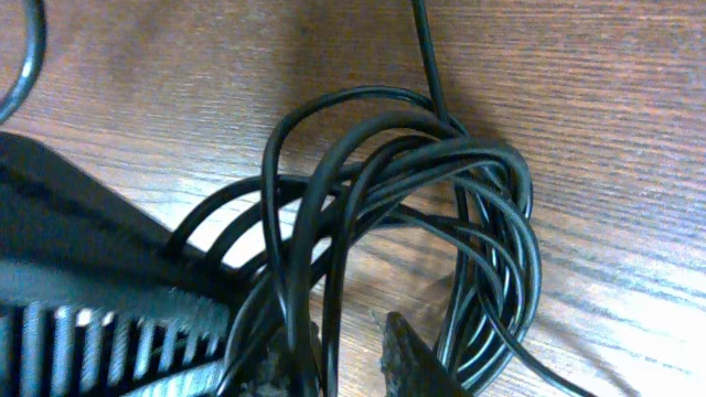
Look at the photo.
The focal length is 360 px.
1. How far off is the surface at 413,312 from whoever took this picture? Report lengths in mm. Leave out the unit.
137
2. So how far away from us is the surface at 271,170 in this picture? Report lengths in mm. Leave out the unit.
84
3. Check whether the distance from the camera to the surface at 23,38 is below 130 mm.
no
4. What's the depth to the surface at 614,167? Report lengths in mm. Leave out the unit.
102
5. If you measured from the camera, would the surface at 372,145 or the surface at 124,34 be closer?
surface at 372,145
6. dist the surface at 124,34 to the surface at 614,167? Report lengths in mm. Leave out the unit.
209
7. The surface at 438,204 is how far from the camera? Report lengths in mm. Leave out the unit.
124
